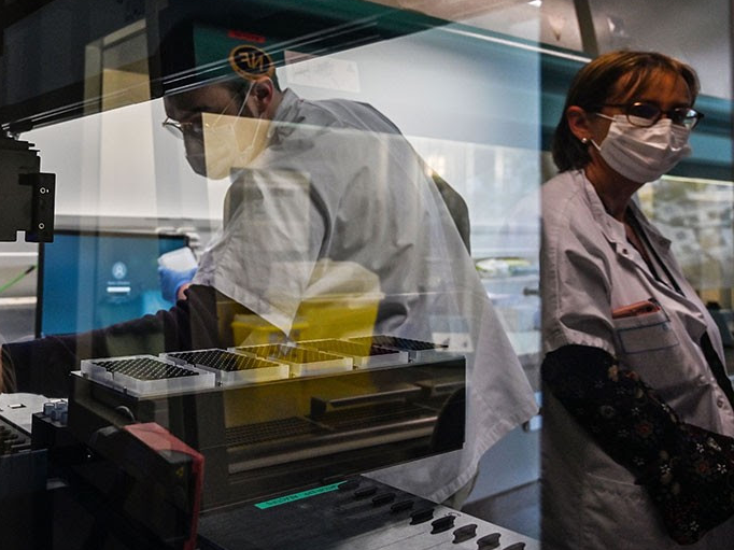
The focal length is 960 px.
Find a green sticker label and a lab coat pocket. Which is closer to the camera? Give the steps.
Green sticker label: at (297, 496), depth ≈ 105.4 cm
Lab coat pocket: at (620, 519), depth ≈ 141.2 cm
Compare the depths: 105.4 < 141.2
Closer: green sticker label
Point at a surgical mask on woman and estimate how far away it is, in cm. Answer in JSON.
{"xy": [644, 147], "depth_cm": 156.1}
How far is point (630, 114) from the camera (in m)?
1.562
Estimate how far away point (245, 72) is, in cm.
139.1
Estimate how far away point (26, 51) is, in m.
1.141
